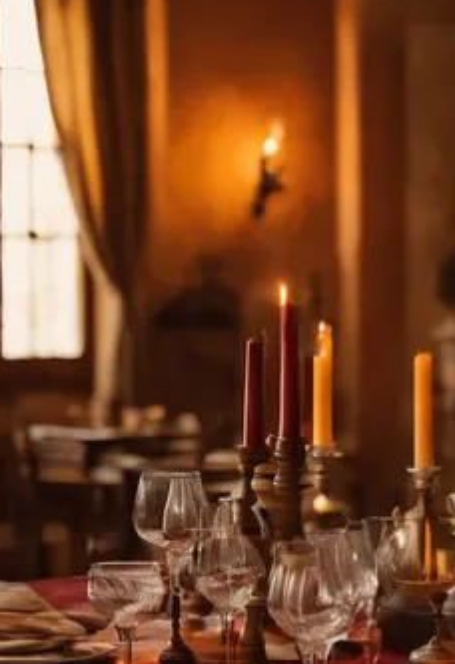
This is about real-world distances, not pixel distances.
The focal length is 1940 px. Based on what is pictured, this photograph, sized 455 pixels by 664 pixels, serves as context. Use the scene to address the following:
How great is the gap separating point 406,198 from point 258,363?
22.2 ft

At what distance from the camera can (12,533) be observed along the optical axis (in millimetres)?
7762

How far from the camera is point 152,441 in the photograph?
8478 millimetres

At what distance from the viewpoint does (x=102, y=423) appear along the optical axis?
9.37 meters

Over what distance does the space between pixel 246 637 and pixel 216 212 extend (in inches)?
272

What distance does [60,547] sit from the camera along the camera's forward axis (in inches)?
377

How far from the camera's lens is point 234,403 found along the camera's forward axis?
941cm

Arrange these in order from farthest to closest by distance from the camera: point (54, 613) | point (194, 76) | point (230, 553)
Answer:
point (194, 76)
point (54, 613)
point (230, 553)

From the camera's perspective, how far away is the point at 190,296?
9533 mm

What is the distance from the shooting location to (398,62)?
966cm

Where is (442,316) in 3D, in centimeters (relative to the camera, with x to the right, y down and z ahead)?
(105, -8, 952)

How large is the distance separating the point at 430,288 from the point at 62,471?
7.07ft

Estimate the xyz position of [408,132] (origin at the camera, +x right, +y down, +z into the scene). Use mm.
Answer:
(903, -996, 9649)

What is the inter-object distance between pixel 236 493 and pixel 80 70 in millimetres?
7007

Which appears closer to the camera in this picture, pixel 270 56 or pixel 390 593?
pixel 390 593

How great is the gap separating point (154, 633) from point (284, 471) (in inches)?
14.1

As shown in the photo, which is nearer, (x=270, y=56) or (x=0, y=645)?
(x=0, y=645)

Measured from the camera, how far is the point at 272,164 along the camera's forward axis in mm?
9605

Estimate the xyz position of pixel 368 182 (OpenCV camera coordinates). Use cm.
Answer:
(70, -74, 961)

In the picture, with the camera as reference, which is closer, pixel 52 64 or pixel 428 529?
pixel 428 529

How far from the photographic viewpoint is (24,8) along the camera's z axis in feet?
33.0

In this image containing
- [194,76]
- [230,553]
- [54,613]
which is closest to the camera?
[230,553]

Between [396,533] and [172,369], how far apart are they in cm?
671
